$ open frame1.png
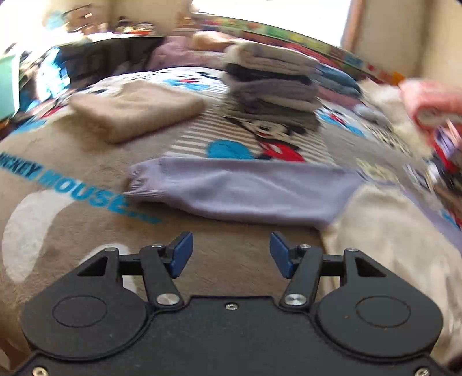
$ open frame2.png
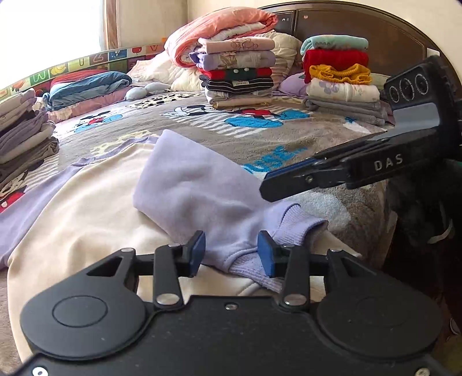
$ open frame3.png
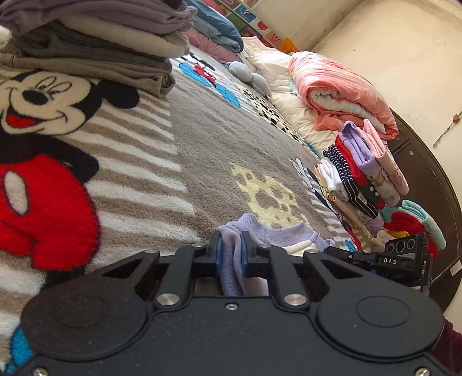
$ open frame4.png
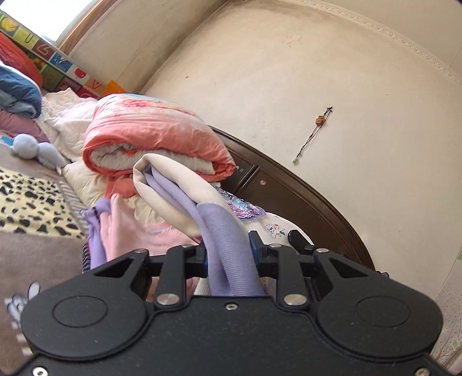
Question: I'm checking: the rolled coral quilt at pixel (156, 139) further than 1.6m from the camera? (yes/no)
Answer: No.

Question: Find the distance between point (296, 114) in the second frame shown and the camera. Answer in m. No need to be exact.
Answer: 0.50m.

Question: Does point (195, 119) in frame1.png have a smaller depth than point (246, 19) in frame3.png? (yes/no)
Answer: Yes.

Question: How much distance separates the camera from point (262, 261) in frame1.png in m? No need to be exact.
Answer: 0.19m.

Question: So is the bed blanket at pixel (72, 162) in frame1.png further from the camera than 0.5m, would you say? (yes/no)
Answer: No.

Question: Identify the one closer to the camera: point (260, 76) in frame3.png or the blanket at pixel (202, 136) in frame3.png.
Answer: The blanket at pixel (202, 136) in frame3.png.

